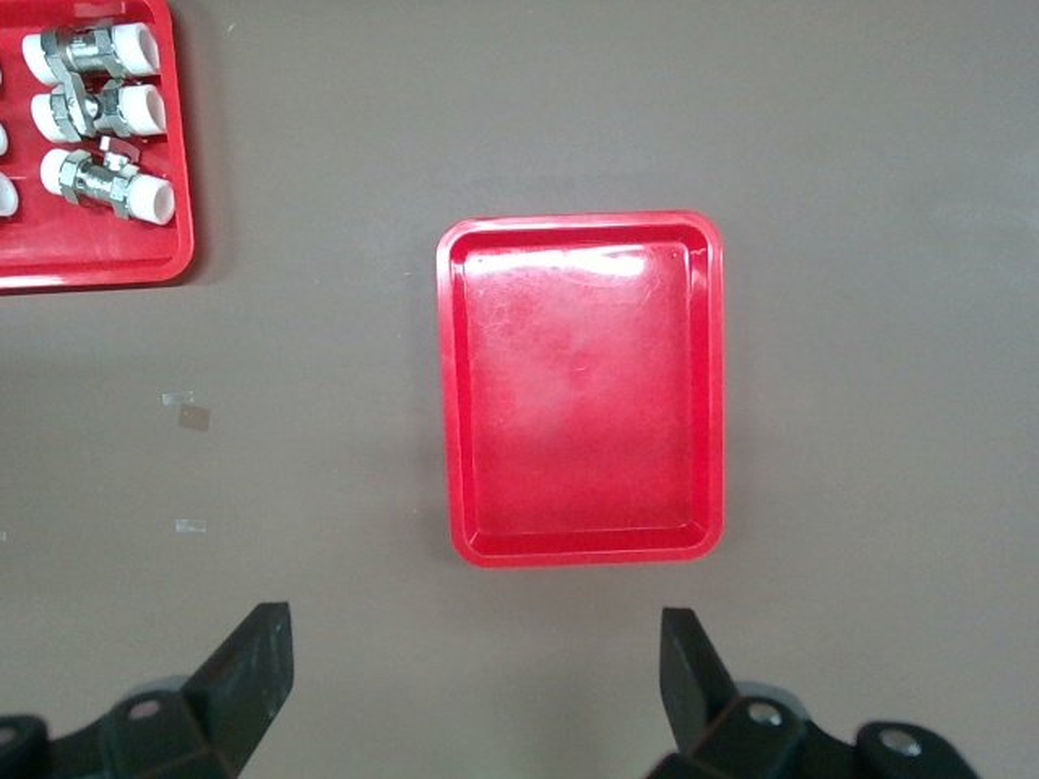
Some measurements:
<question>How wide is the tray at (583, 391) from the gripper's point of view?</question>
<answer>26.5 cm</answer>
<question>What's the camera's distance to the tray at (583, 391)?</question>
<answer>62.0 cm</answer>
